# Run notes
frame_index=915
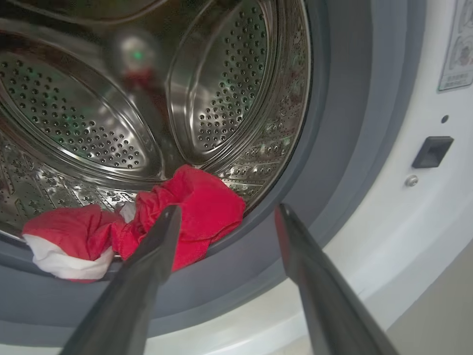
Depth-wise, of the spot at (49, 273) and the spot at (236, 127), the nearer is the spot at (49, 273).
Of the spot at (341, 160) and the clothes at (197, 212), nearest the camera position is the spot at (341, 160).
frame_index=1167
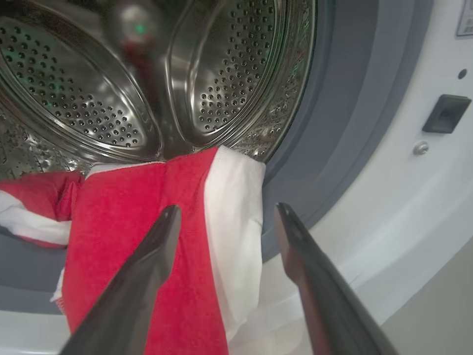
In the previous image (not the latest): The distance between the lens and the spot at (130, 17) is 13 inches.
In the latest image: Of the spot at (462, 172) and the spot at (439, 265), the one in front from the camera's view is the spot at (462, 172).
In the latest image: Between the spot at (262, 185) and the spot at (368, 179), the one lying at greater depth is the spot at (262, 185).
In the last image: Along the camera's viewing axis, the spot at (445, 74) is 5 inches out.
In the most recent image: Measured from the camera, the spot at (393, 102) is 5 inches away.
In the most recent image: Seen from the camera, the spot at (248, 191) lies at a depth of 6 inches.
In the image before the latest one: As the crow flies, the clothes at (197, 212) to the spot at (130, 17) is 12 inches.
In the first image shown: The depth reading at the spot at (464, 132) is 6 inches.
